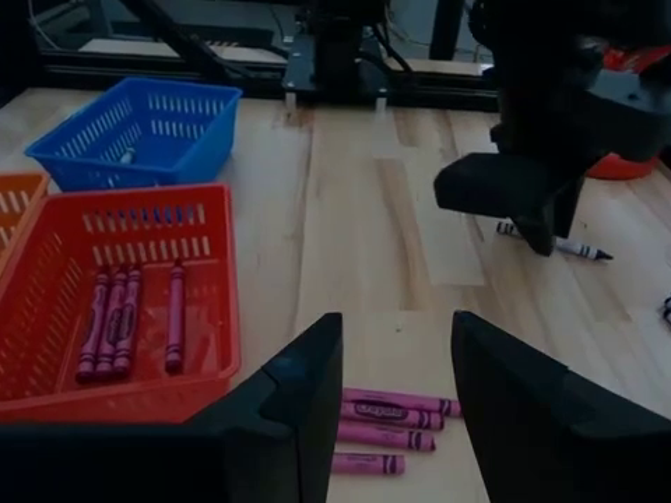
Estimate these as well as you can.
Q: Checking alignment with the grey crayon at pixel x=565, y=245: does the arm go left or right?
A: Confirmed: right.
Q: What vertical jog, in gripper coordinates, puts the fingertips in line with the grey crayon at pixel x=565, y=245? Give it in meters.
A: The up/down move of the end effector in its own frame that lines it up with the grey crayon at pixel x=565, y=245 is 0.066 meters down.
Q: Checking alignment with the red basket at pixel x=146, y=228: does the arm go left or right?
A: Confirmed: left.
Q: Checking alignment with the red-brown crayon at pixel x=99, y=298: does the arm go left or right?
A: Confirmed: left.
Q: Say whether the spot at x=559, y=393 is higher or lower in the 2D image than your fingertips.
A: In the 2D image, the spot at x=559, y=393 appears lower than the fingertips.
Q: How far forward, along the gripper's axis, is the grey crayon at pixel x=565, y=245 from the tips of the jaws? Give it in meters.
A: The grey crayon at pixel x=565, y=245: 0.250 meters.
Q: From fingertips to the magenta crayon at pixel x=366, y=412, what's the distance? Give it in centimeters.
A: About 14.5 centimeters.
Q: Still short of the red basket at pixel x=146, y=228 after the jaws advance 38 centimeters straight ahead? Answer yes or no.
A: no
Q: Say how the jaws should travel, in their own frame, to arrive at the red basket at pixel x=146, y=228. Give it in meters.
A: Measured from the fingertips in the end effector's frame, the red basket at pixel x=146, y=228 lies 0.150 meters to the left, 0.034 meters down and 0.190 meters forward.
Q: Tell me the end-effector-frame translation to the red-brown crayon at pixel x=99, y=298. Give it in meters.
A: It's 0.170 meters to the left, 0.068 meters down and 0.156 meters forward in the gripper's frame.
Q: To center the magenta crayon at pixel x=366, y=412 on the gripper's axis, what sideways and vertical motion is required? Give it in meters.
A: To center the magenta crayon at pixel x=366, y=412 on the tool axis, the gripper moves 0.005 meters to the left and 0.106 meters down.
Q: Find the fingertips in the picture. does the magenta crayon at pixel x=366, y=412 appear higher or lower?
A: In the picture, the magenta crayon at pixel x=366, y=412 appears lower than the fingertips.
